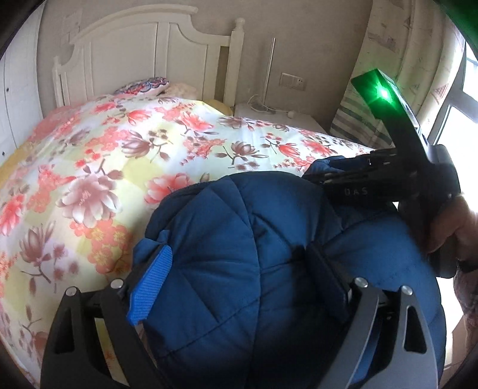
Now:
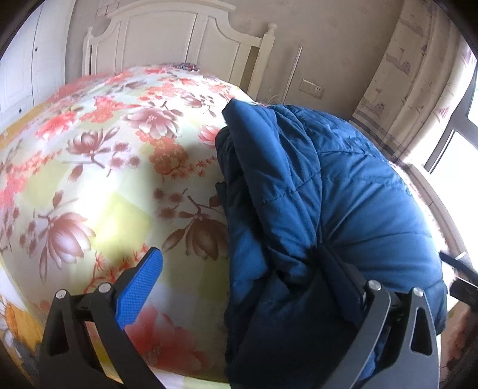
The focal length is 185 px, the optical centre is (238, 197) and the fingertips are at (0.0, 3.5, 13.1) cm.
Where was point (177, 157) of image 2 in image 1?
[119, 244]
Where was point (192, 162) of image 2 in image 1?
[137, 242]
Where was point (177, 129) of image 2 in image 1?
[115, 202]
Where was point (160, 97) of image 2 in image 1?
[98, 155]
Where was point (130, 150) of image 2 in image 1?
[67, 254]
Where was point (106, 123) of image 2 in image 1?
[45, 213]
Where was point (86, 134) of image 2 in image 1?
[31, 232]
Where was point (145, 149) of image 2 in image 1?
[82, 247]
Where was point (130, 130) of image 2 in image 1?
[65, 222]
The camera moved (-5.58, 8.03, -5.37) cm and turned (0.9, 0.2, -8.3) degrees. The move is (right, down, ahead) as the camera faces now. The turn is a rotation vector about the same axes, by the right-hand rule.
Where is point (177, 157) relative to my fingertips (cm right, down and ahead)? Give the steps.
In image 1: (119, 244)
Lens distortion: too large to triangulate
Depth by eye ≈ 20.7 cm
Right of the camera ≈ -7.2 cm
Down from the camera ≈ -4.7 cm
Offset = (right, down, depth) - fingertips = (-7.2, -4.7, 20.7) - (0.0, 3.5, 13.1) = (-7.2, -8.2, 7.6) cm
Would closing now pinch that exact spot? no
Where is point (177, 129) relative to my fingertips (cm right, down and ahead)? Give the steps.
In image 1: (115, 202)
Lens distortion: too large to triangulate
Depth by eye ≈ 22.8 cm
Right of the camera ≈ -8.3 cm
Down from the camera ≈ -9.2 cm
Offset = (right, down, depth) - fingertips = (-8.3, -9.2, 22.8) - (0.0, 3.5, 13.1) = (-8.3, -12.7, 9.7) cm
Would closing now pinch that exact spot? no
